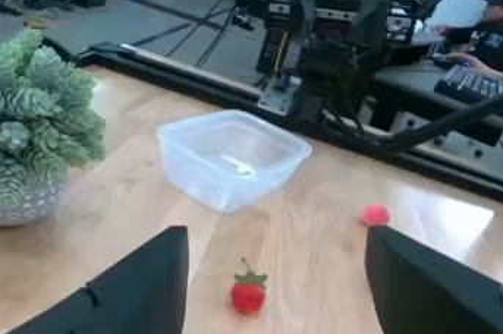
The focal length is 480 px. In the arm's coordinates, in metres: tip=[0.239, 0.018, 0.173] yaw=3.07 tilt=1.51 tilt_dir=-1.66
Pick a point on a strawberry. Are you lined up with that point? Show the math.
Strawberry: at (250, 287)
Spot straight below the gripper: below the image
Offset right in the image ≈ 0.045 m
Offset up in the image ≈ 0.208 m
Image right, in the arm's axes = (cos(yaw), sin(yaw)) = (cos(3.07), sin(3.07)) = (-0.997, 0.072)
Image up, in the arm's axes = (-sin(yaw), cos(yaw)) = (-0.072, -0.997)
Move = offset right · image right + offset up · image up = 0.045 · (-0.997, 0.072) + 0.208 · (-0.072, -0.997) = (-0.060, -0.204) m
New position = tip + move = (0.239, 0.018) + (-0.060, -0.204) = (0.179, -0.186) m
Distance to move = √((-0.060)² + (-0.204)²) = 0.213 m
Lined up (within 0.02 m)? 0.213 ≥ 0.02, so no
